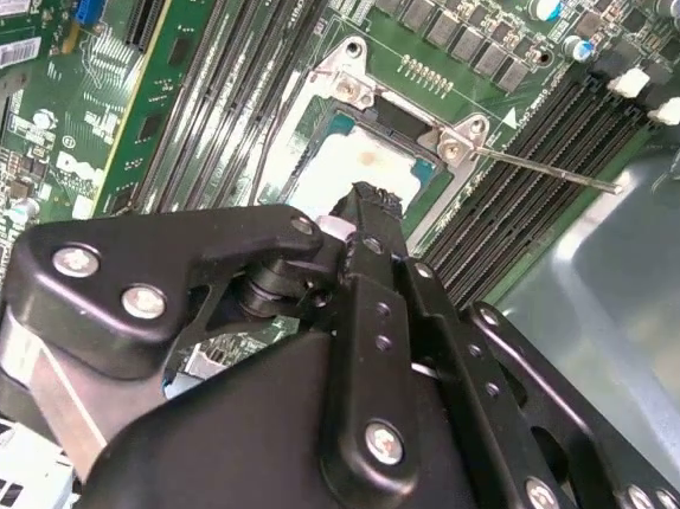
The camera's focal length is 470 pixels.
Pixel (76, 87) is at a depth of 18 cm.
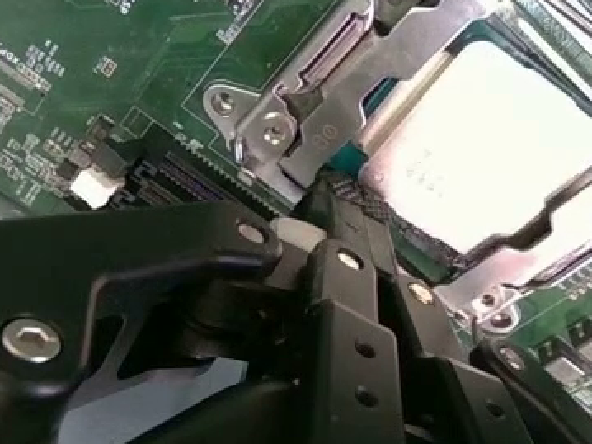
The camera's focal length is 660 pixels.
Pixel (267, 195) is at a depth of 17 cm.
